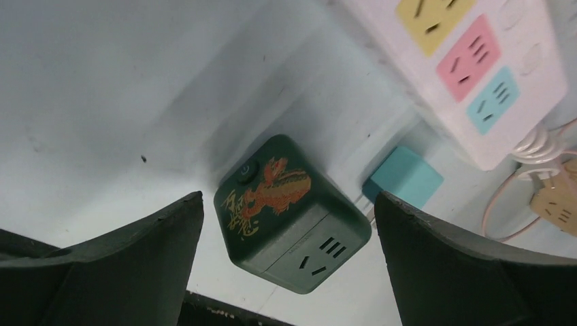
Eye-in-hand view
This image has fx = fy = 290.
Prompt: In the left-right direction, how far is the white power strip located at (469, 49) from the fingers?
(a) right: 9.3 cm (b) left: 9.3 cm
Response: a

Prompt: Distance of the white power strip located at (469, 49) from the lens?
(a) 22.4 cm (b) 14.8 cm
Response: b

